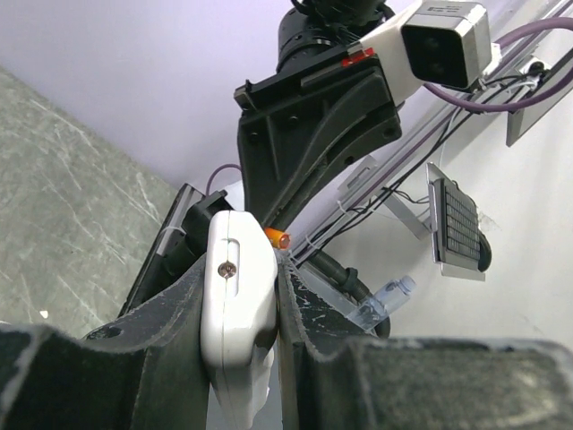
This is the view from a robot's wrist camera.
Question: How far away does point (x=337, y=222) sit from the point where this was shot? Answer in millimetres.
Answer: 870 millimetres.

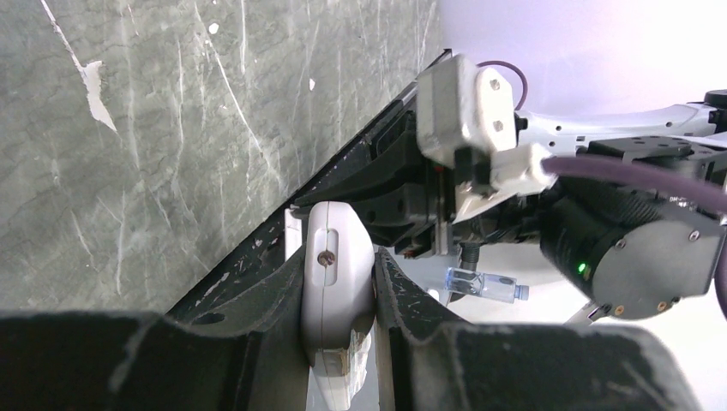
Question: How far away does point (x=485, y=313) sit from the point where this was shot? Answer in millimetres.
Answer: 1074 millimetres.

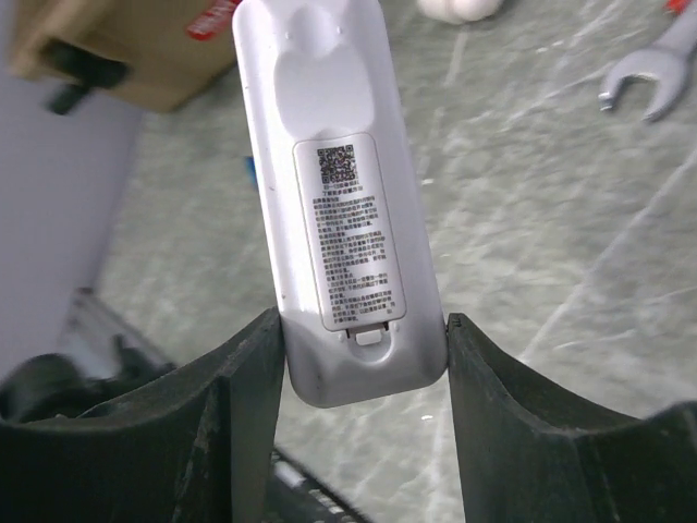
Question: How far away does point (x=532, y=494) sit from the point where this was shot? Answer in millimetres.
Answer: 60 millimetres.

